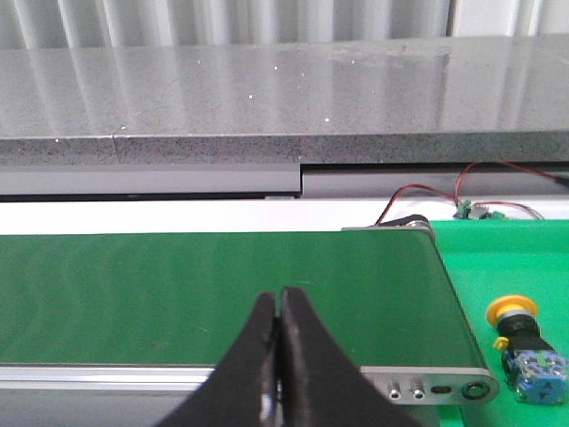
(1) How distant is the surface at (365, 208) from the surface at (113, 329)? Use a full sentence.
Solution: The distance of the surface at (113, 329) from the surface at (365, 208) is about 350 mm.
(2) In terms of depth, which comes first from the camera: the surface at (113, 329) or the surface at (76, 23)? Use a full sentence.
Solution: The nearer to the camera, of the surface at (113, 329) and the surface at (76, 23), is the surface at (113, 329).
(3) Looking at this photo, what's the depth of the surface at (297, 378)? Use a full sentence.
Solution: The range from the camera to the surface at (297, 378) is 78 mm.
(4) In this picture, how far from the camera is the surface at (366, 134)? Use a full sentence.
Solution: In this image, the depth of the surface at (366, 134) is roughly 541 mm.
(5) Work out how far the surface at (365, 208) is from the camera's viewpoint. Use a full sentence.
Solution: The surface at (365, 208) lies at roughly 577 mm from the camera.
(6) dist the surface at (297, 378) to the surface at (76, 23)? Use a full sentence.
Solution: The distance from the surface at (297, 378) to the surface at (76, 23) is 1112 mm.
(7) Guess how far the surface at (378, 195) is from the lens. Use a full sentence.
Solution: The depth of the surface at (378, 195) is 601 mm.
